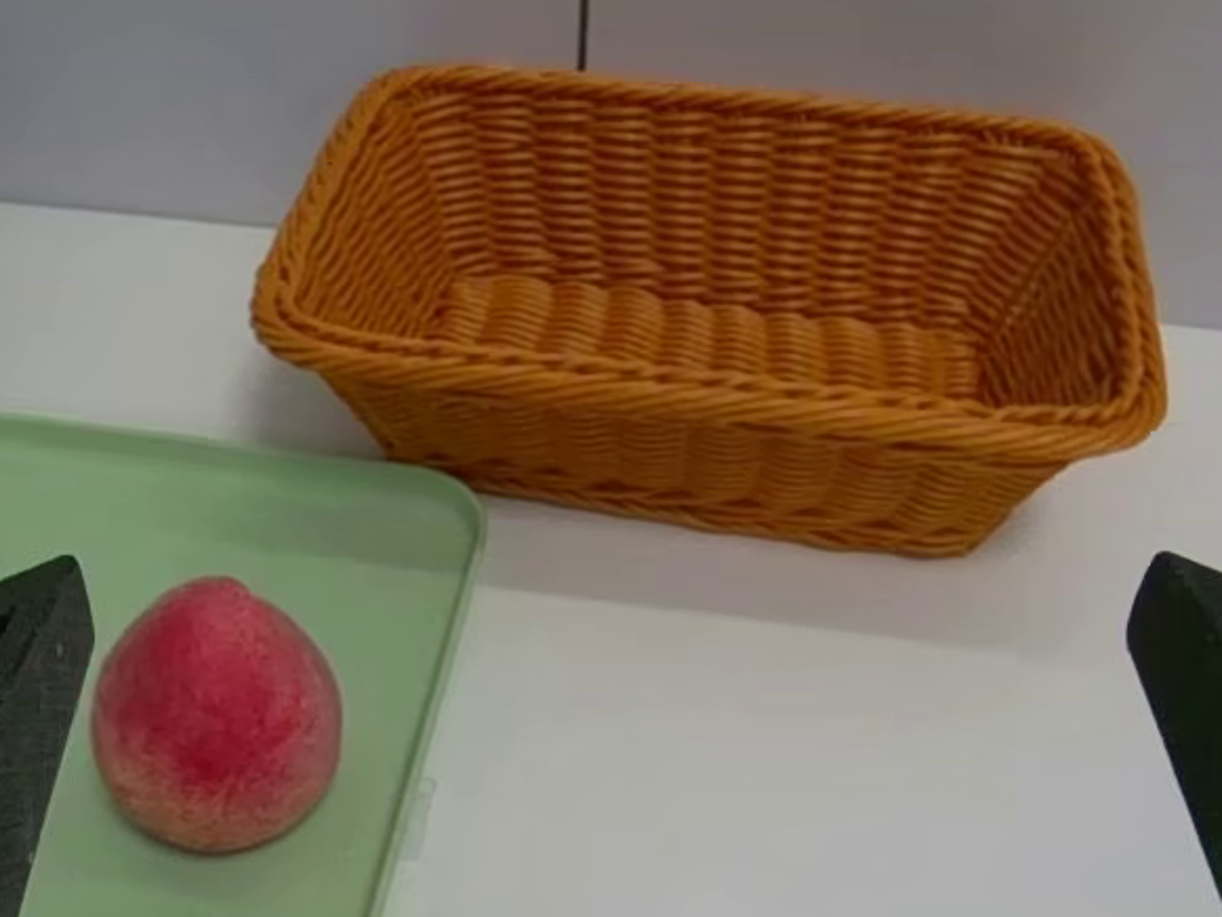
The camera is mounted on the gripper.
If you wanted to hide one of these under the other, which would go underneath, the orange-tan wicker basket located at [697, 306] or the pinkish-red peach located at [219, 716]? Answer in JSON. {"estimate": "the pinkish-red peach"}
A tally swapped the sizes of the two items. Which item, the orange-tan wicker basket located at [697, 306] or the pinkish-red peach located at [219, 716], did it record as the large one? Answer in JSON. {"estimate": "the pinkish-red peach"}
